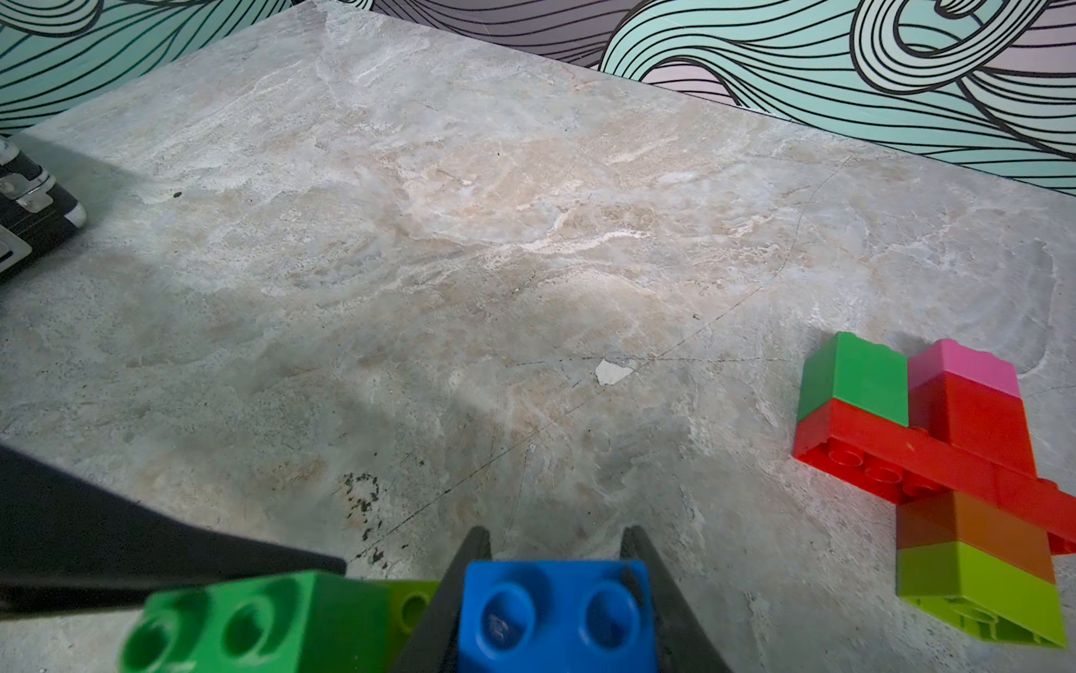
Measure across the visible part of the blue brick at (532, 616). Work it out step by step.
Actual span ≈ 3.0 cm
Opposite edges: (462, 616), (653, 616)
Span in the image = 653 - 462 = 191 px
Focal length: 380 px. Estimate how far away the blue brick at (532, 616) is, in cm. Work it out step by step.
Depth = focal length × actual span / span in the image = 380 × 3.0 / 191 = 6.0 cm
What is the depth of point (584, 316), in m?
0.231
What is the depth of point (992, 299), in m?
0.252
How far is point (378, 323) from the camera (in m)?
0.224
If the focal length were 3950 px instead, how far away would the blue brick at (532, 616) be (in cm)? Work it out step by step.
Depth = focal length × actual span / span in the image = 3950 × 3.0 / 191 = 62.0 cm
